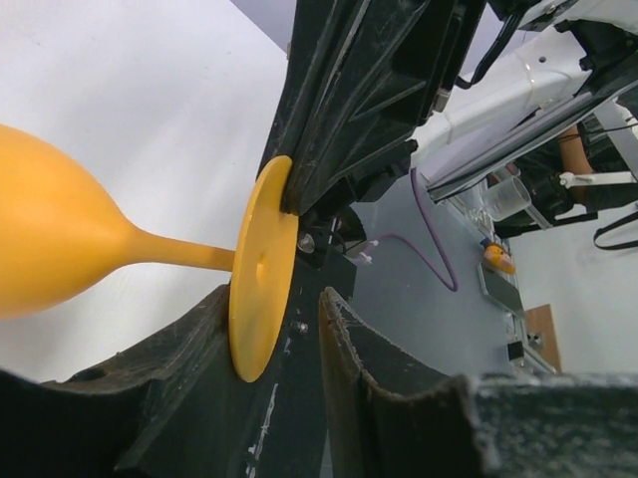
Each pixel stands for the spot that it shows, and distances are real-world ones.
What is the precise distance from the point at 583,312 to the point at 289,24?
2.33 meters

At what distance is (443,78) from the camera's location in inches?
7.41

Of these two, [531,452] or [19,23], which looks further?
[19,23]

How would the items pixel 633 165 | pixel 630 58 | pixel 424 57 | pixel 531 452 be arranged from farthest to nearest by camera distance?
pixel 633 165 > pixel 630 58 > pixel 424 57 > pixel 531 452

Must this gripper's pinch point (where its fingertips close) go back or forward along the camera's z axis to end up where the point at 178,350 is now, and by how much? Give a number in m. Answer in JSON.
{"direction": "back", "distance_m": 0.062}

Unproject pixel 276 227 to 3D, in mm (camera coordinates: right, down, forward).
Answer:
(-15, -4, 149)

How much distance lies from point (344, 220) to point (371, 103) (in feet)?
1.41

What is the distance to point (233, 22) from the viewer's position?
639 mm

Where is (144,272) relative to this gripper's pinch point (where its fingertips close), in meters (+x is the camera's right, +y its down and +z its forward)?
(-0.136, 0.010, 0.211)

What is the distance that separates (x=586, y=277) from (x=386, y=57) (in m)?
2.74

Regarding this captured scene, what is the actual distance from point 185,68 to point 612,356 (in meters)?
2.39

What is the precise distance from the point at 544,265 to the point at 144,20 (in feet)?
8.98

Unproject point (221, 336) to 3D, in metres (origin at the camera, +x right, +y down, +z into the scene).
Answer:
(-0.026, 0.026, 0.113)

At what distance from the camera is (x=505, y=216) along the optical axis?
2.917 feet

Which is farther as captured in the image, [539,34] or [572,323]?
[572,323]

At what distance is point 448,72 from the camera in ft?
0.63

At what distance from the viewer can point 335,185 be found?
1.687ft

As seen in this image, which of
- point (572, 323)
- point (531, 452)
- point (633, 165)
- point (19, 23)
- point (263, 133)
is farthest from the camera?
point (572, 323)

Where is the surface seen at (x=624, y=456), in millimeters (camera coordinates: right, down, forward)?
(21, 15, 31)

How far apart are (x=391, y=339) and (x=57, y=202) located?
0.47 meters

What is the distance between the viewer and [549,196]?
139.1 centimetres

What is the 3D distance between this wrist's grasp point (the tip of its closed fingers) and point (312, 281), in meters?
0.35

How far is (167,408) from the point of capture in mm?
62

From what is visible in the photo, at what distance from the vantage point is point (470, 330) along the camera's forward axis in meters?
0.71

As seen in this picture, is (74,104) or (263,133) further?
(263,133)

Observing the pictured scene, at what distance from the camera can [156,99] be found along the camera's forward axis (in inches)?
18.12

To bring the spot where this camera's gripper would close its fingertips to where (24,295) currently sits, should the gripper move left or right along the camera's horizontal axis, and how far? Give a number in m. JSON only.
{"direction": "left", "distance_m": 0.087}
